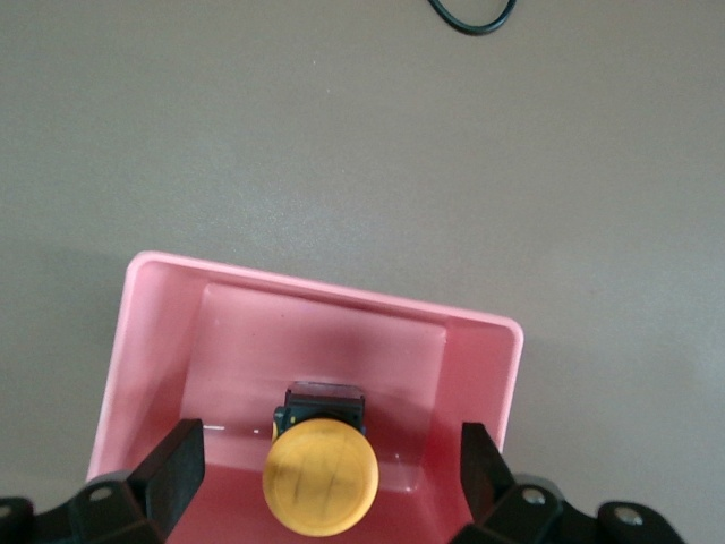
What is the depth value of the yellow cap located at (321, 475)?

14 centimetres

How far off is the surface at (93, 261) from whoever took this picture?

22 centimetres

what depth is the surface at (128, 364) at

15 centimetres

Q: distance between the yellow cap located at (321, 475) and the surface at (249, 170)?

15 centimetres

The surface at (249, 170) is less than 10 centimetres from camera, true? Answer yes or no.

no

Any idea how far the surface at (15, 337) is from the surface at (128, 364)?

11 centimetres

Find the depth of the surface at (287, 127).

23 centimetres

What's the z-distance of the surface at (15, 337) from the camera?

21 centimetres

